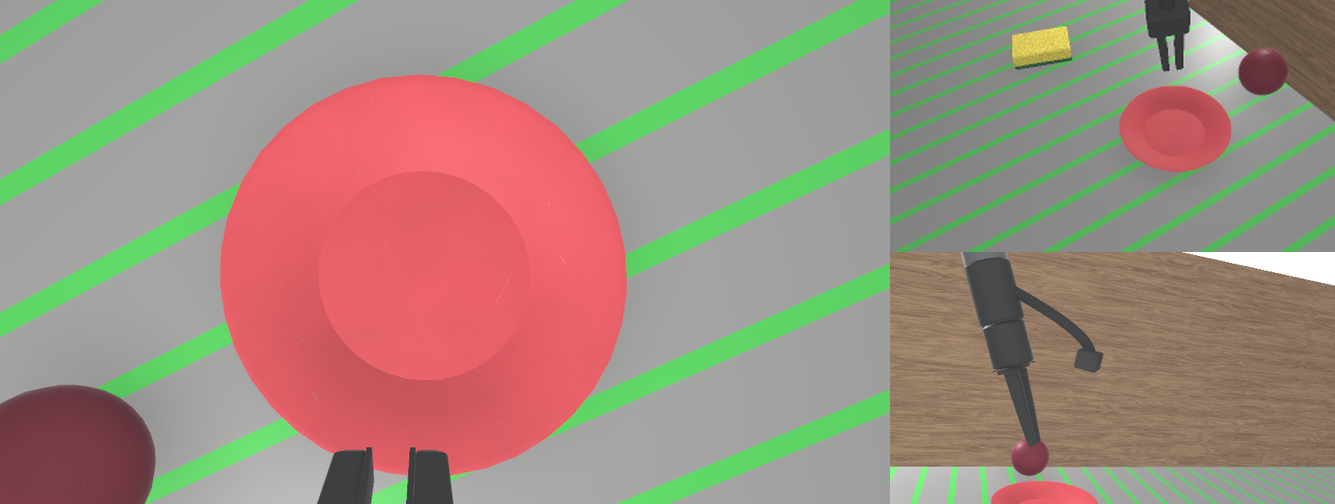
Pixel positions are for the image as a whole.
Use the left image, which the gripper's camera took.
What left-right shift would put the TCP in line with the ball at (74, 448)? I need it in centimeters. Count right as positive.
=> -11.2
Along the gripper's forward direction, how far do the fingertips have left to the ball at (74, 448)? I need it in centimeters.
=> 4.5
